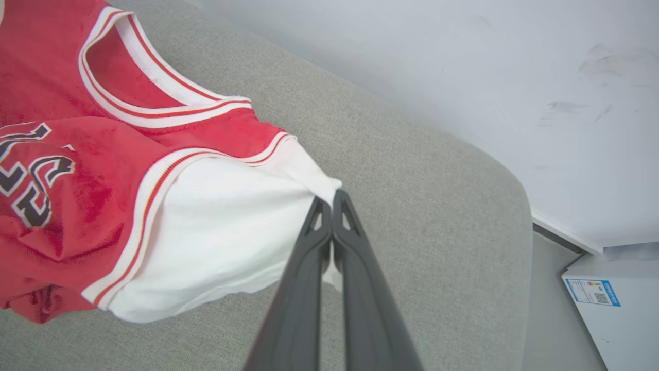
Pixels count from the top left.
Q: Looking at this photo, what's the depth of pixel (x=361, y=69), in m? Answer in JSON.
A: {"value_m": 0.508}
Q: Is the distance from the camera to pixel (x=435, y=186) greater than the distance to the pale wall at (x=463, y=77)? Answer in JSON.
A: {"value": false}
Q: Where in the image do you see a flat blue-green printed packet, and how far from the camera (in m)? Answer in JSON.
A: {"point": null, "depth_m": null}
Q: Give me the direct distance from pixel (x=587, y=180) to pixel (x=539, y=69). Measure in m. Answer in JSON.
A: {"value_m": 0.319}
